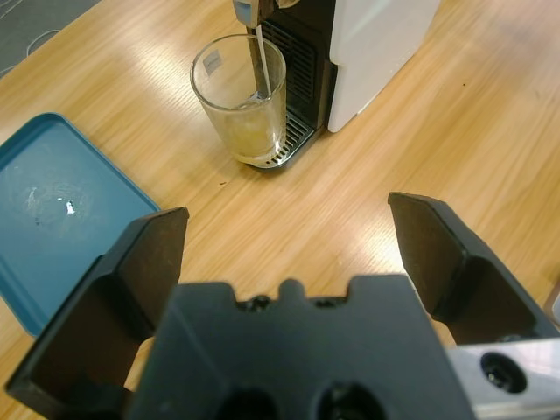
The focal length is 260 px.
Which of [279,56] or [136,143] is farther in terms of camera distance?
[136,143]

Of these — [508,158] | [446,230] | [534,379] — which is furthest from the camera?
[508,158]

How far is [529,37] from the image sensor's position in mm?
336

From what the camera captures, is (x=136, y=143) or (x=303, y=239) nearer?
(x=303, y=239)

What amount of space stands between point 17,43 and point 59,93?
1.91 metres

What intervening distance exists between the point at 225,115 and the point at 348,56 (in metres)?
0.10

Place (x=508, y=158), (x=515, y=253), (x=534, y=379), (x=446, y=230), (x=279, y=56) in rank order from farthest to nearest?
(x=508, y=158) > (x=515, y=253) > (x=279, y=56) > (x=446, y=230) > (x=534, y=379)

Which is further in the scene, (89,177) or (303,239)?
(89,177)

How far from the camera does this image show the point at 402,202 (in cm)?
11.0

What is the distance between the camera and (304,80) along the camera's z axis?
0.753ft

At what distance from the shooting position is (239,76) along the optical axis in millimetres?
249

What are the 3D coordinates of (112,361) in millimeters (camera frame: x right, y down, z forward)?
(-48, 38, 72)

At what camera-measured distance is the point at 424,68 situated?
1.065 ft

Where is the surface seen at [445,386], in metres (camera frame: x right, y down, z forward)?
(0.025, 0.025, 0.040)

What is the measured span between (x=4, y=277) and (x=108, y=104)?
0.750 ft

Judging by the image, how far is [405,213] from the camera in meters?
0.11

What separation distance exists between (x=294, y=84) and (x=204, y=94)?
8.3 centimetres

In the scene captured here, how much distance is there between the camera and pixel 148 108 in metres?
0.32

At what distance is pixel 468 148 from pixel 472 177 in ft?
0.12

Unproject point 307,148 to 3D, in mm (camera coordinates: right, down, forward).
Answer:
(24, -87, 289)

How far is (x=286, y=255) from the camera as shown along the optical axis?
0.874 feet

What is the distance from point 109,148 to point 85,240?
0.11 metres

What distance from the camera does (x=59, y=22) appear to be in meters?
1.45
